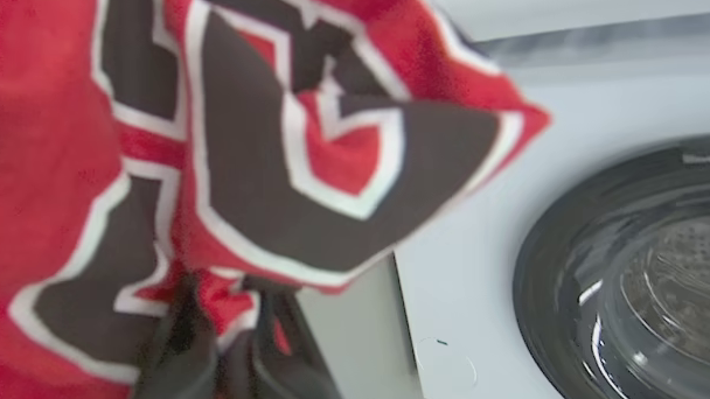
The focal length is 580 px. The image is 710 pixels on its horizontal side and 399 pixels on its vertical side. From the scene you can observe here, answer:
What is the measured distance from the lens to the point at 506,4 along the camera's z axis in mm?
765

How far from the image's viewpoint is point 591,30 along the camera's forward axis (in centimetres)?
74.9

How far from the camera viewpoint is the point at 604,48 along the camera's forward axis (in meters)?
0.697

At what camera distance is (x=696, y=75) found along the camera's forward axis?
60.4 cm

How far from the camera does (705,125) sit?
59.6 centimetres

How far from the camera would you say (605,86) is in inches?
24.69
